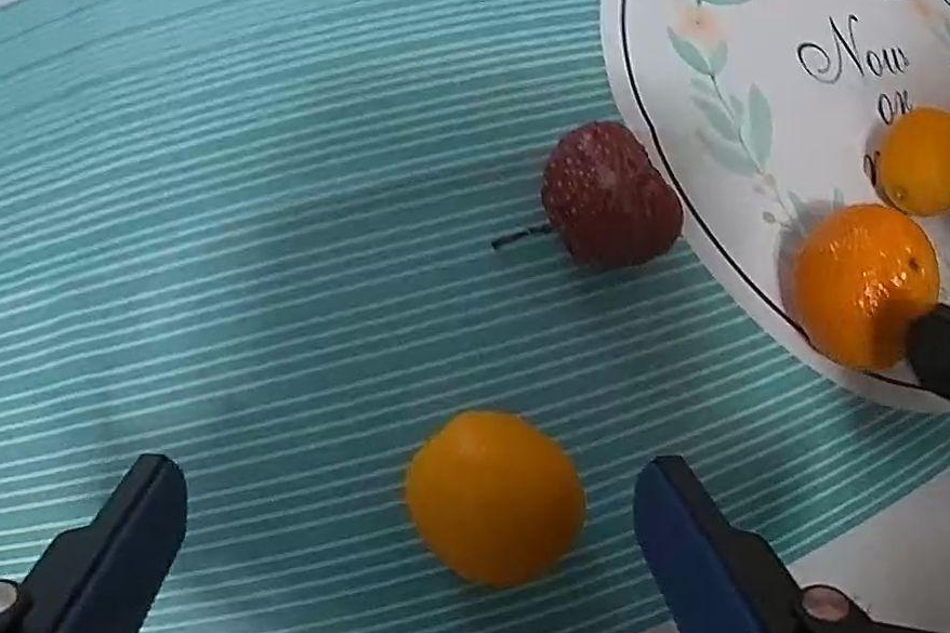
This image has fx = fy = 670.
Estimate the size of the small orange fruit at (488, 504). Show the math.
True span ≈ 3.2 cm
Opposite edges: (436, 558), (554, 439)
Span in the image = sqrt((554 - 436)^2 + (558 - 439)^2) = 168 px
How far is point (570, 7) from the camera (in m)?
0.183
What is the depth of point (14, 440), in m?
0.144
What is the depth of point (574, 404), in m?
0.148
